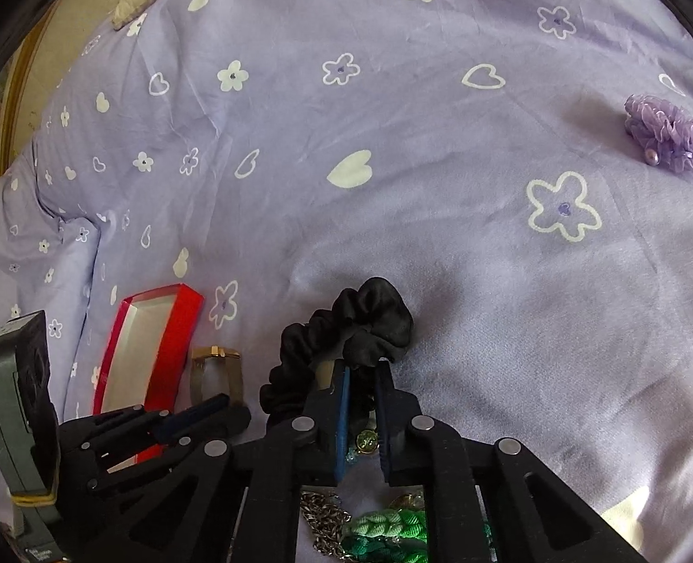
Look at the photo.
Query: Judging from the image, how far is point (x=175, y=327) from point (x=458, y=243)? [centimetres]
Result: 22.3 centimetres
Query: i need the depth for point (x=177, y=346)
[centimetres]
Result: 21.1 centimetres
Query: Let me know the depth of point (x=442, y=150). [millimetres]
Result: 164 millimetres
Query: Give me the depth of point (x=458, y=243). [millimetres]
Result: 127 millimetres
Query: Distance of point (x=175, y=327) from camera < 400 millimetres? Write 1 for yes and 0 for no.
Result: 1
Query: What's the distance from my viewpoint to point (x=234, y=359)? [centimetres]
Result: 17.6 centimetres
